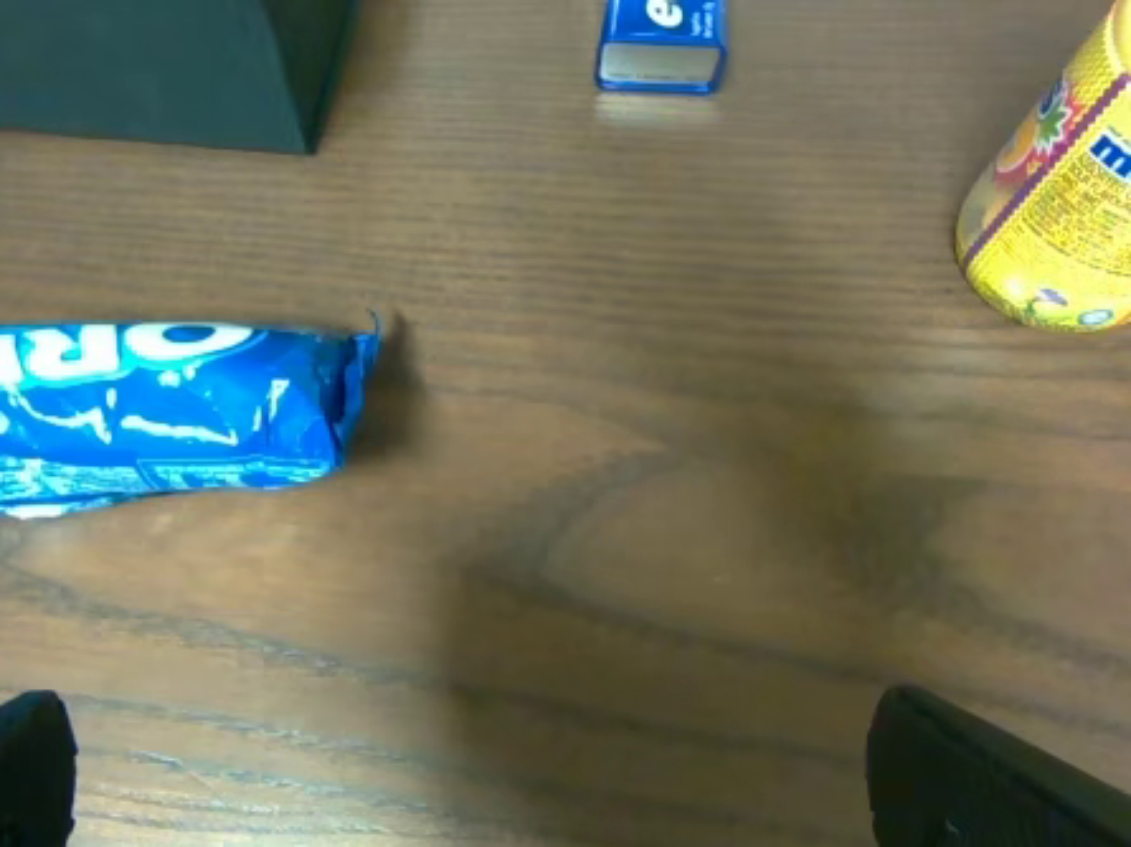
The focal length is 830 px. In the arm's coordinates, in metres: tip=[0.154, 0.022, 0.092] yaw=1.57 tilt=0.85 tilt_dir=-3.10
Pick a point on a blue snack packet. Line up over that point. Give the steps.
Blue snack packet: at (69, 417)
Spot straight below the gripper: (483, 788)
Error right in the image ≈ -0.090 m
Error up in the image ≈ 0.074 m
Image right, in the arm's axes = (cos(yaw), sin(yaw)) = (cos(1.57), sin(1.57)) = (0.001, 1.000)
Image up, in the arm's axes = (-sin(yaw), cos(yaw)) = (-1.000, 0.001)
Move = error right · image right + error up · image up = -0.090 · (0.001, 1.000) + 0.074 · (-1.000, 0.001) = (-0.074, -0.090) m
Goal = tip + move = (0.154, 0.022) + (-0.074, -0.090) = (0.080, -0.068) m
Length of the move = √((-0.074)² + (-0.090)²) = 0.117 m
Lined up to begin with (within 0.02 m)? 0.117 ≥ 0.02, so no
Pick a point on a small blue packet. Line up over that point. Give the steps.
Small blue packet: at (660, 54)
Spot straight below the gripper: (483, 788)
Error right in the image ≈ 0.057 m
Error up in the image ≈ 0.207 m
Image right, in the arm's axes = (cos(yaw), sin(yaw)) = (cos(1.57), sin(1.57)) = (0.001, 1.000)
Image up, in the arm's axes = (-sin(yaw), cos(yaw)) = (-1.000, 0.001)
Move = error right · image right + error up · image up = 0.057 · (0.001, 1.000) + 0.207 · (-1.000, 0.001) = (-0.207, 0.057) m
Goal = tip + move = (0.154, 0.022) + (-0.207, 0.057) = (-0.053, 0.079) m
Length of the move = √((-0.207)² + 0.057²) = 0.215 m
Lined up to begin with (within 0.02 m)? 0.215 ≥ 0.02, so no
